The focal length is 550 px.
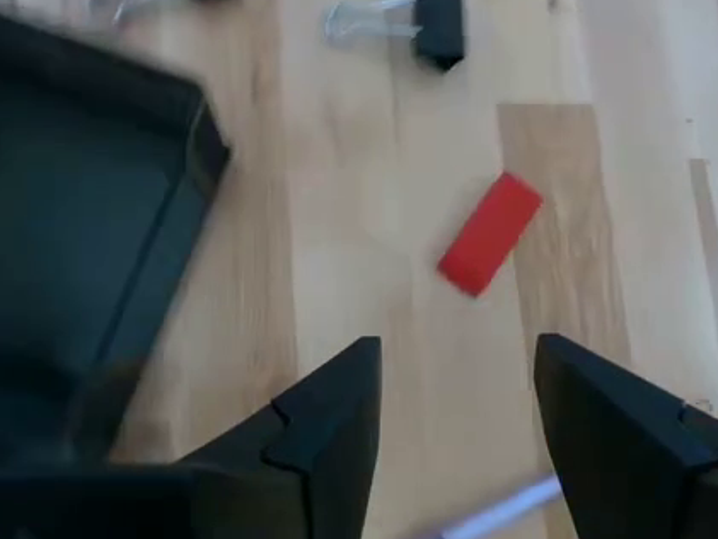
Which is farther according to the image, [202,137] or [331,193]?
[331,193]

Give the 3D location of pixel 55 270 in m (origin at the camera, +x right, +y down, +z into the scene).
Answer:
(-0.101, 0.000, 0.194)

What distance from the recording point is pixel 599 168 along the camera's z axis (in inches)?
8.99

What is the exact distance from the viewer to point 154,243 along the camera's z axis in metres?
0.199

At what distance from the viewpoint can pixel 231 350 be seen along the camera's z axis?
198 millimetres

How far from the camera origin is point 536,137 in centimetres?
22.7

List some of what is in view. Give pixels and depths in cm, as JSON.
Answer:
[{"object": "red block", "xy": [490, 231], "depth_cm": 21.2}, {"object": "purple pen", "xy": [486, 517], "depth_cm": 19.4}]

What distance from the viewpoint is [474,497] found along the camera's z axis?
0.654 ft

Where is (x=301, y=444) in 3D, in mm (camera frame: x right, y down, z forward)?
(-7, 20, 65)

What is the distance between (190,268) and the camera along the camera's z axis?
0.201m

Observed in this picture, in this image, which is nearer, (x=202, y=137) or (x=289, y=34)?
(x=202, y=137)

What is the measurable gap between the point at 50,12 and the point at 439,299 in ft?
0.581

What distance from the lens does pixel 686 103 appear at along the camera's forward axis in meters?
0.240

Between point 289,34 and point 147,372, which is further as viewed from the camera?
point 289,34

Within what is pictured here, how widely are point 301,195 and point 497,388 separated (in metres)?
0.104

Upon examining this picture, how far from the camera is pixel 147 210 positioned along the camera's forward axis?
20.1 cm

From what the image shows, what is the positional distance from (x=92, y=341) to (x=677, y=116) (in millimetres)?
256

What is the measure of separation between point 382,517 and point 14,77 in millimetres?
200
